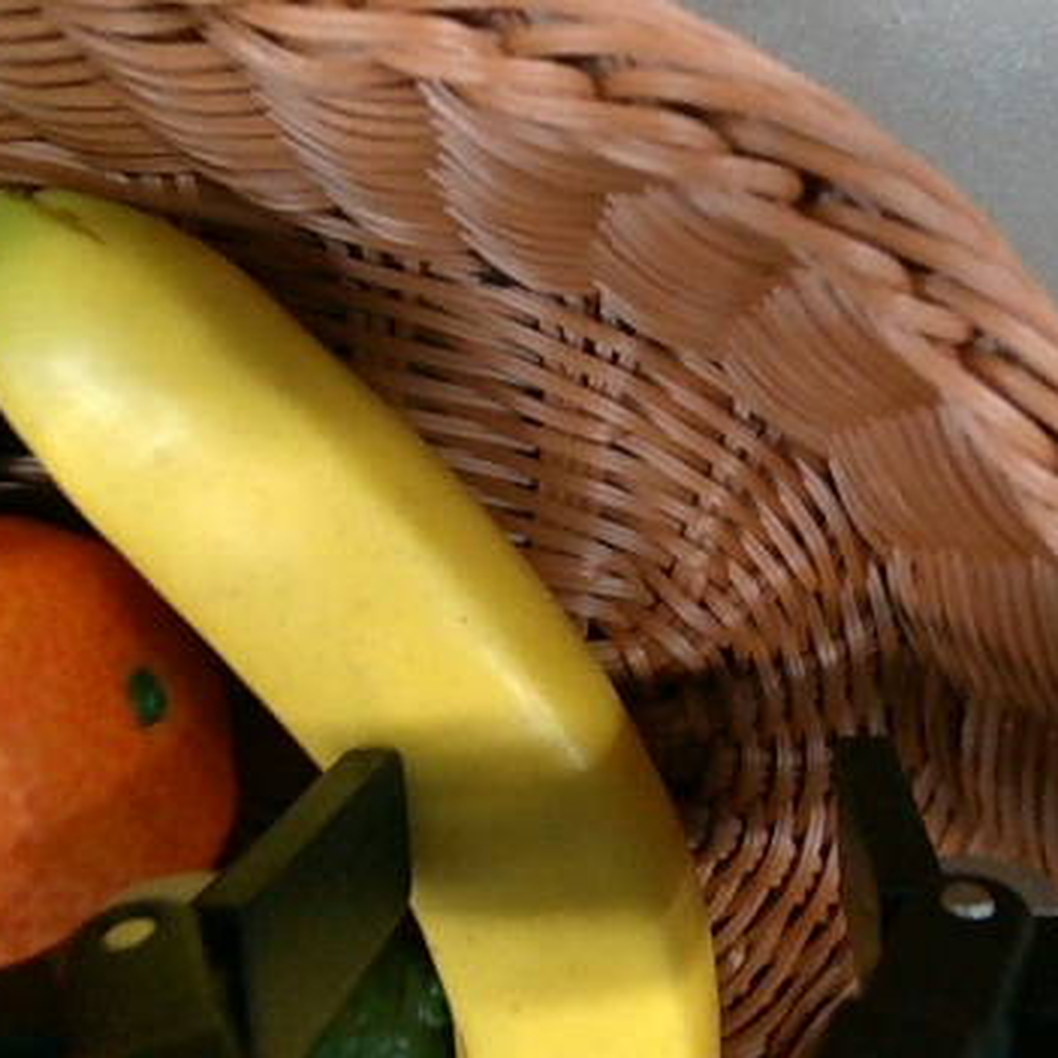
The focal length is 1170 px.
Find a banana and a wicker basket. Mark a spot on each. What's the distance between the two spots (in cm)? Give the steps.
Banana: at (266, 489), depth ≈ 13.8 cm
Wicker basket: at (827, 480), depth ≈ 17.2 cm
Difference across the image ≈ 7.0 cm
Depth difference = 17.2 − 13.8 = 3.4 cm
Distance = √(difference across the image² + depth difference²) = √(7.0² + 3.4²) = 7.8 cm
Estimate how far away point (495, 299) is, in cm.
16.8
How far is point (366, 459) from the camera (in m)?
0.144
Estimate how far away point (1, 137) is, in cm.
15.3
